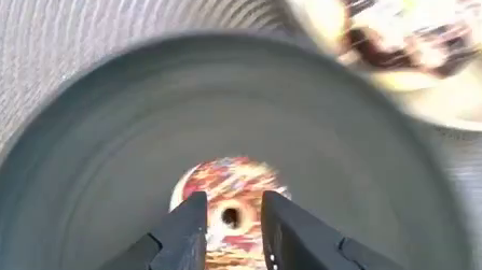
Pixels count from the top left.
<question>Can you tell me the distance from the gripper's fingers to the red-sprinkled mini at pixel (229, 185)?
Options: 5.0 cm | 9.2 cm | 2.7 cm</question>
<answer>2.7 cm</answer>
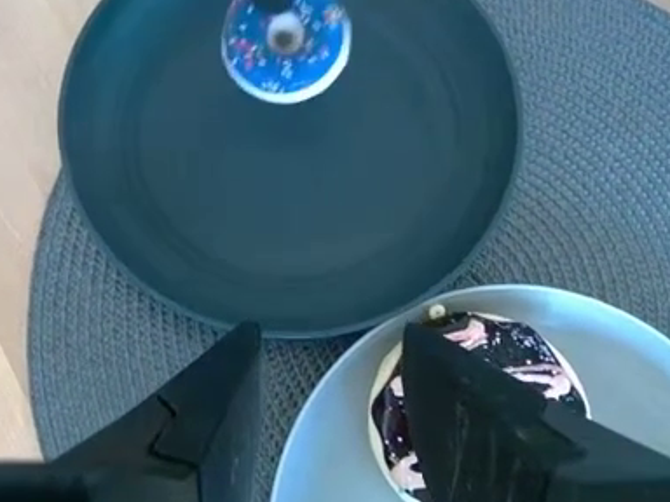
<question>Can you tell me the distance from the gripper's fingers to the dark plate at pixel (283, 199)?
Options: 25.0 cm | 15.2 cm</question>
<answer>15.2 cm</answer>
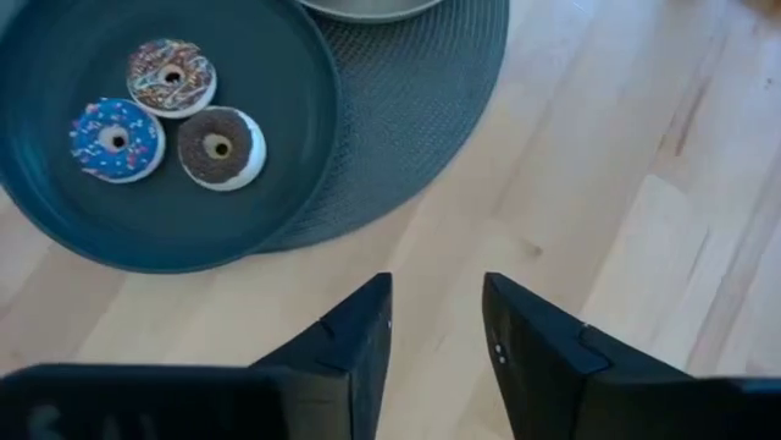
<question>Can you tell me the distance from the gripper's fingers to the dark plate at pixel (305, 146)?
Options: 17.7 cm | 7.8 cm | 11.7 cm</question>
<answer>17.7 cm</answer>
